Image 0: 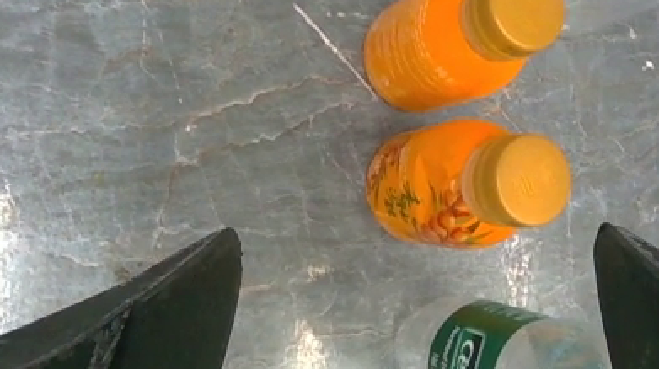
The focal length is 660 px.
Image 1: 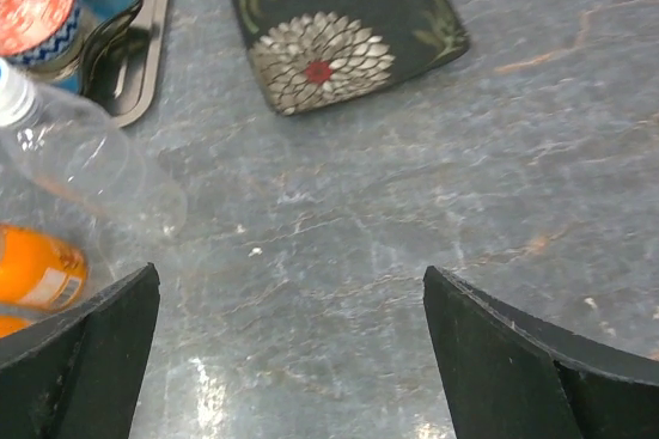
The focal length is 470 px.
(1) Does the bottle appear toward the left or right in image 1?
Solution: left
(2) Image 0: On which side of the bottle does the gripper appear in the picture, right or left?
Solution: left
